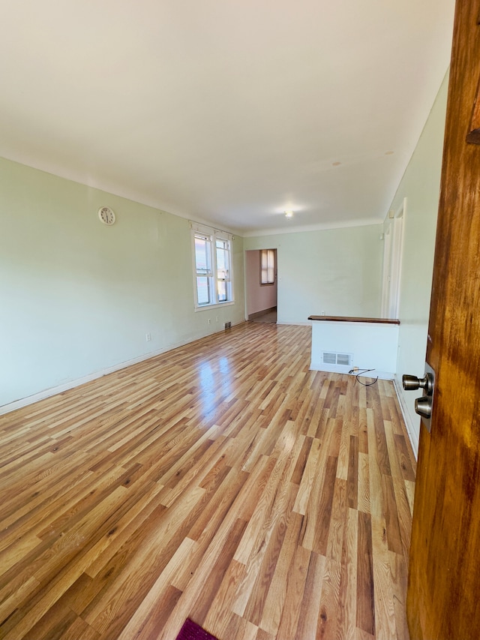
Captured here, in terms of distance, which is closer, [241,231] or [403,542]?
[403,542]

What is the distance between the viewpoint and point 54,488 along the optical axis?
1.60 m

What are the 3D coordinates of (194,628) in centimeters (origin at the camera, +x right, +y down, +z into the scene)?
(-17, 115, 92)

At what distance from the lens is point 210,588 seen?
105cm

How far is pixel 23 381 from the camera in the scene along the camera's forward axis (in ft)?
8.75

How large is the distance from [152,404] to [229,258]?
466 cm

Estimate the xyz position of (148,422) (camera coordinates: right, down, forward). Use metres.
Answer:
(-0.85, 0.95, 2.30)

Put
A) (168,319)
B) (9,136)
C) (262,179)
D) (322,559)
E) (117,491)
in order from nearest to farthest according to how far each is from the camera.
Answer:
(322,559) < (117,491) < (9,136) < (262,179) < (168,319)

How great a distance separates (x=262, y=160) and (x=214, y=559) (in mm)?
3371

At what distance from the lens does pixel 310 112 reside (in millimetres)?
1993

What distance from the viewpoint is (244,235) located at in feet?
23.2

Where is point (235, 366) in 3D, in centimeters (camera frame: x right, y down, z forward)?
(-6, 70, 373)

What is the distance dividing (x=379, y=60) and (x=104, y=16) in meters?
1.58

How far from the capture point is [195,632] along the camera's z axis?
915 mm

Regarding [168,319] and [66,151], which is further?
[168,319]

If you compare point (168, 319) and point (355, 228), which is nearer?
point (168, 319)

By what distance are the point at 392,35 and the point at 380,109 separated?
26.1 inches

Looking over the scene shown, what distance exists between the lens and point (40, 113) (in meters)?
1.95

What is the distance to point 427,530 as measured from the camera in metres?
0.68

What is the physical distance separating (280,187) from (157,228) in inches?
84.6

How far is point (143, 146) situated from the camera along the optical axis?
8.06 ft

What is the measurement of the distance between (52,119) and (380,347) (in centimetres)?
398

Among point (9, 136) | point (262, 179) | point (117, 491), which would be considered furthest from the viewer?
point (262, 179)
